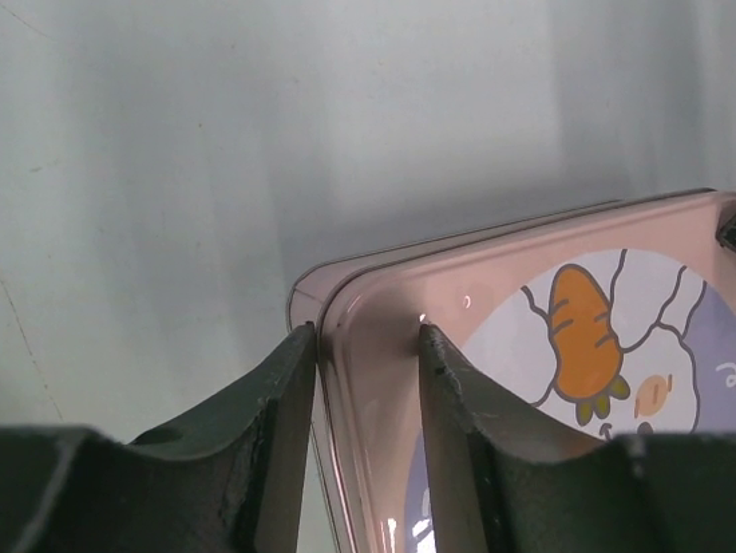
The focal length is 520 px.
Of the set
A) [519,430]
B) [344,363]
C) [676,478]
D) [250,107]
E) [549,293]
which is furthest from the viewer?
[250,107]

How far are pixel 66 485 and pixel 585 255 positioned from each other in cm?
16.1

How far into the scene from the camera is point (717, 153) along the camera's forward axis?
0.266m

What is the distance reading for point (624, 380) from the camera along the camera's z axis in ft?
0.583

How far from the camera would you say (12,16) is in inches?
6.69

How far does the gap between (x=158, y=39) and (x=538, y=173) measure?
0.537ft

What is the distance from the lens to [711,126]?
0.864ft

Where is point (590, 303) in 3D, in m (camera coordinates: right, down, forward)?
(0.073, 0.009, 0.169)

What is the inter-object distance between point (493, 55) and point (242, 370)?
0.550 feet

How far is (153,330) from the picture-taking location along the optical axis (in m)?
0.189

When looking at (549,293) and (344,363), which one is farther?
(549,293)

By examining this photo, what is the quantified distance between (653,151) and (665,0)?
0.239ft

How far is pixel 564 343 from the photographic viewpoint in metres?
0.167

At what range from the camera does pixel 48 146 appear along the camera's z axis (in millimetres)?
175

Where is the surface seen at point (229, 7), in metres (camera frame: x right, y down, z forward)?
(-0.051, -0.098, 0.190)

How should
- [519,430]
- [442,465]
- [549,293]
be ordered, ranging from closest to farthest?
[519,430] < [442,465] < [549,293]

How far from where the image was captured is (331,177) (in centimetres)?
20.6

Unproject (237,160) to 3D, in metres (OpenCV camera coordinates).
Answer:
(-0.048, -0.043, 0.194)

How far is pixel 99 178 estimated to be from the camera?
0.181m

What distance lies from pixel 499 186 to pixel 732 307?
100 millimetres

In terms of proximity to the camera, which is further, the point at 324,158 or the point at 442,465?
the point at 324,158

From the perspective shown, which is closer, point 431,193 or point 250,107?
point 250,107

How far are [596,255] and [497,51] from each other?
0.355 feet
